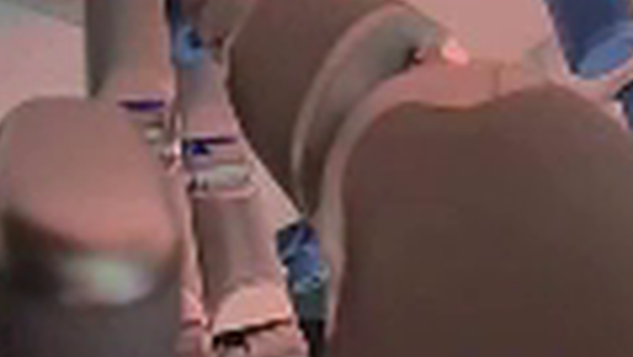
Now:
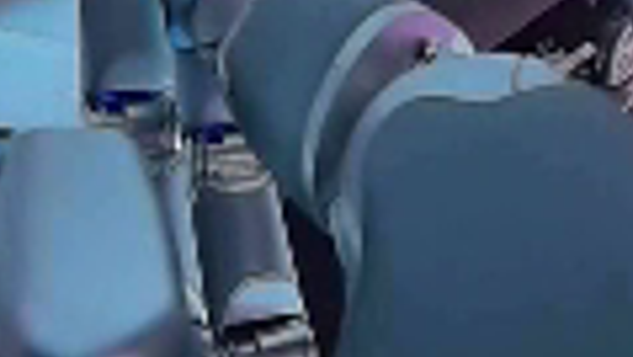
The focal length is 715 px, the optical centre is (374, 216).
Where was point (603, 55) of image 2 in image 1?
out of view
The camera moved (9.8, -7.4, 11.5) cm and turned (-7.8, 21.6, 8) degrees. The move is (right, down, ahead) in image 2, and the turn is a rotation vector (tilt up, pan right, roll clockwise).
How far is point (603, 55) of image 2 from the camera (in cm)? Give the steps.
Same point in image 1: out of view, so can't triangulate
Estimated depth ≈ 135.3 cm
